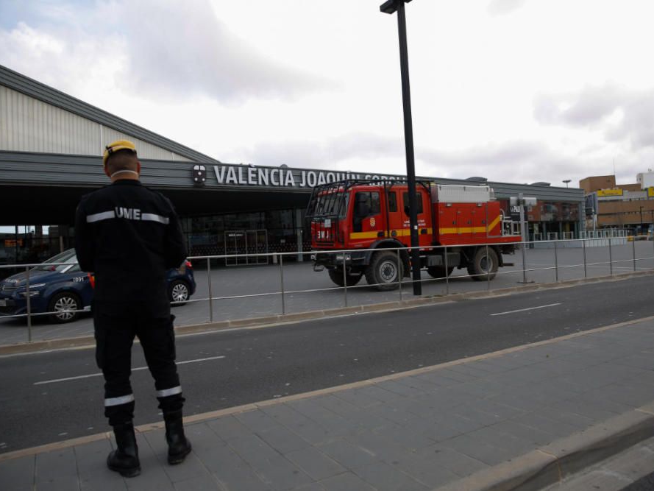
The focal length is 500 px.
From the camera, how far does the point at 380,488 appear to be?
2.93m

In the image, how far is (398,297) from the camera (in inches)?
518

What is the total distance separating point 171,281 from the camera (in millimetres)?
12658

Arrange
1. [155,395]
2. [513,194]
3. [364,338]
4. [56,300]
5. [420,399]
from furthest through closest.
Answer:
[513,194] > [56,300] > [364,338] > [155,395] > [420,399]

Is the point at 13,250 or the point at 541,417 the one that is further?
the point at 13,250

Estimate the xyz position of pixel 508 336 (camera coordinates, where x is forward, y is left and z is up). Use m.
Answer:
(7.93, -2.92, -1.45)

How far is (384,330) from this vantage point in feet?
29.1

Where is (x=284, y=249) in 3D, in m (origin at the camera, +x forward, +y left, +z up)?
(36.04, 3.07, -0.27)

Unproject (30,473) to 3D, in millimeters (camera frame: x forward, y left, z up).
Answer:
(3241, 1904, -1466)

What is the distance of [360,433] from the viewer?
373cm

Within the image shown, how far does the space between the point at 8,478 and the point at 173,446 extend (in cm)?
101

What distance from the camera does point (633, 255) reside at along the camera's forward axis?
61.0ft

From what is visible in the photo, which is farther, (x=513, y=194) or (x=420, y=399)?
(x=513, y=194)

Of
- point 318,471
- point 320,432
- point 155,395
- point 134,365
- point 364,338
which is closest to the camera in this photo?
point 318,471

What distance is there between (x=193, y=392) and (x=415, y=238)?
8789mm

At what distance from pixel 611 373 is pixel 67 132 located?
2962cm

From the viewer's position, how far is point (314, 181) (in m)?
28.7

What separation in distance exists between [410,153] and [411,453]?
1048 centimetres

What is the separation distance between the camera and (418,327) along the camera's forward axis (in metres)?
8.99

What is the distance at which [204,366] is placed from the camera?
662 cm

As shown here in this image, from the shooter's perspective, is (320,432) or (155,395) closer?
(320,432)

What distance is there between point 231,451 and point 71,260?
9364 millimetres

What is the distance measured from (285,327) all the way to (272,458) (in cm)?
646
